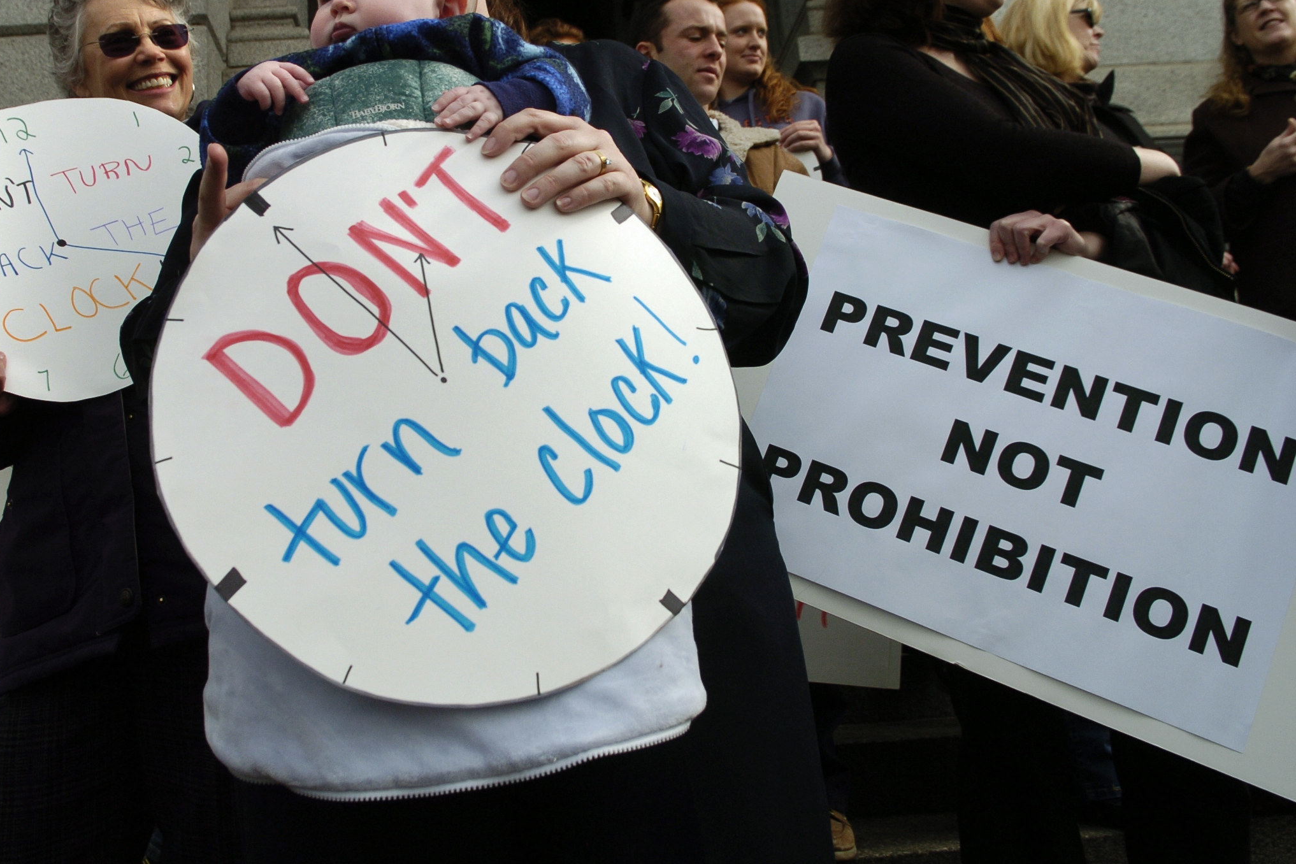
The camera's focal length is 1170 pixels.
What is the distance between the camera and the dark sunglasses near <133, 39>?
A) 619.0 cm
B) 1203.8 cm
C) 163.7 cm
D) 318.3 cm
C

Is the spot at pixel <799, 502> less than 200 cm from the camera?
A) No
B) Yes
B

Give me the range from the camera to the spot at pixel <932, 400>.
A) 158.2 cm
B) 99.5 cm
A

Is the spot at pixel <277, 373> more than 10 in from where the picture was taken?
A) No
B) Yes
B

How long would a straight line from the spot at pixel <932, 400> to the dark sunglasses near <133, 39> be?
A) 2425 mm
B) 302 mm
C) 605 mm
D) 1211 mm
D

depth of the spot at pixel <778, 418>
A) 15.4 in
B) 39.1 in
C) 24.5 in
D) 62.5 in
D

